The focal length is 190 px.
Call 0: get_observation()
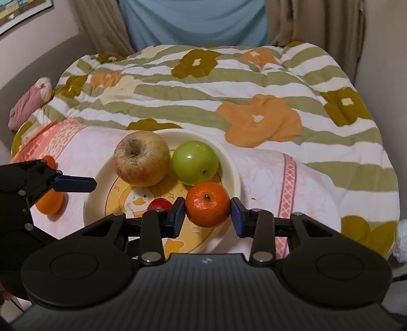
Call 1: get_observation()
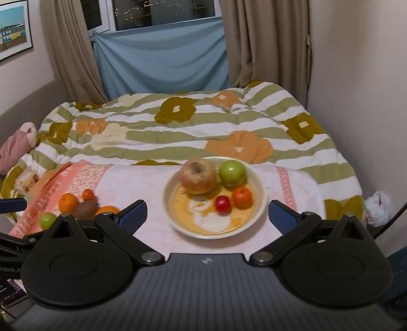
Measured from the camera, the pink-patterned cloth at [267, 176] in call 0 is 24 centimeters away.
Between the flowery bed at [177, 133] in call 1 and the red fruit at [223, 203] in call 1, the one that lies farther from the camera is the flowery bed.
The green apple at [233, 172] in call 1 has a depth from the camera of 36 centimeters.
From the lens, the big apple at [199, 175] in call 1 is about 34 centimeters away.
